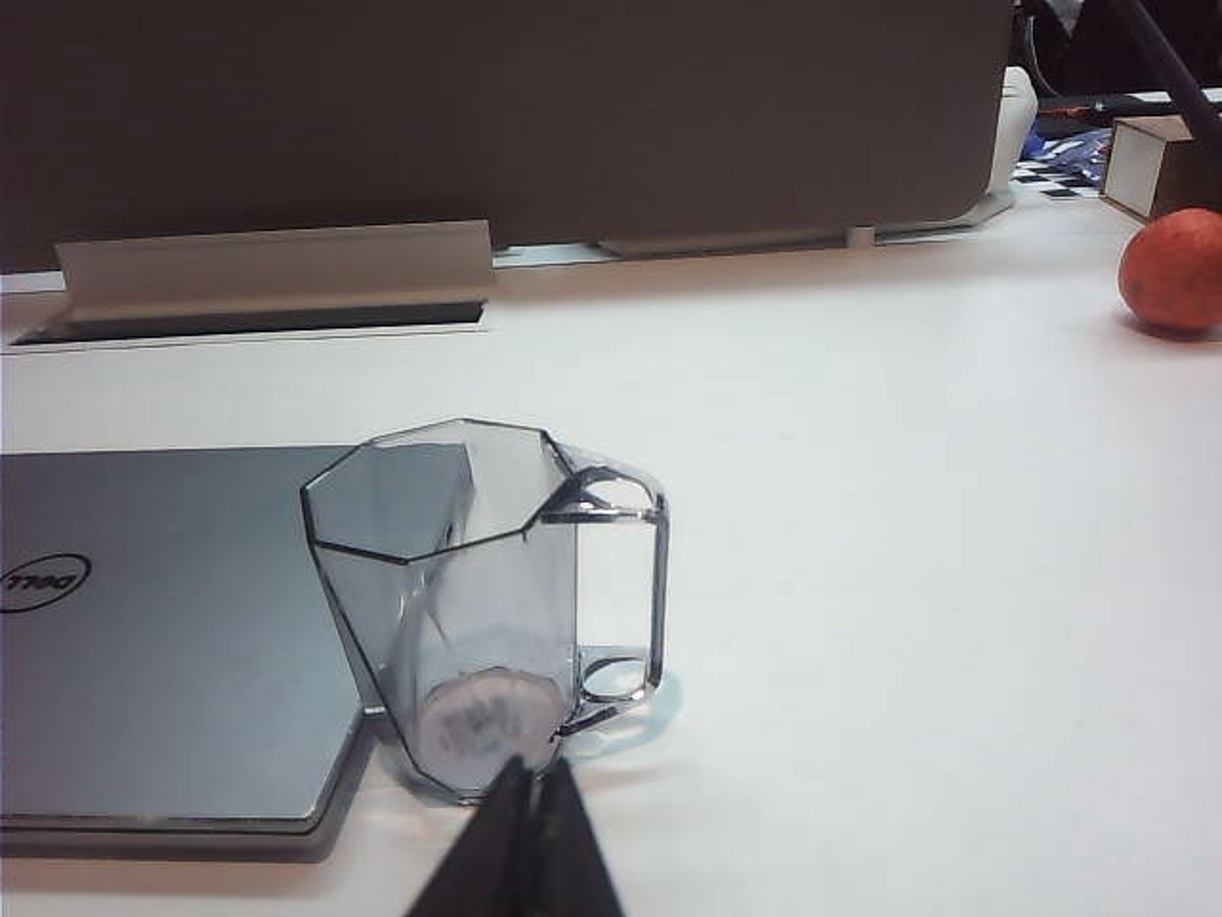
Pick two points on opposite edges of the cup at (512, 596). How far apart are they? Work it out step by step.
True size: about 11.1 cm
Opposite edges: (452, 420), (562, 738)
Size in the image = sqrt((562 - 452)^2 + (738 - 420)^2) = 336 px
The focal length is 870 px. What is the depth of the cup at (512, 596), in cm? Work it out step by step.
Distance from the camera = focal length * true size / size in the image = 870 * 11.1 / 336 = 28.7 cm
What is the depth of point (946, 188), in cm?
72.4
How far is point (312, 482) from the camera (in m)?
0.26
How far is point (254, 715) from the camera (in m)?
0.29
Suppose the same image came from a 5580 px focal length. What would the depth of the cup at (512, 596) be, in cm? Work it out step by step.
Distance from the camera = focal length * true size / size in the image = 5580 * 11.1 / 336 = 184.3 cm
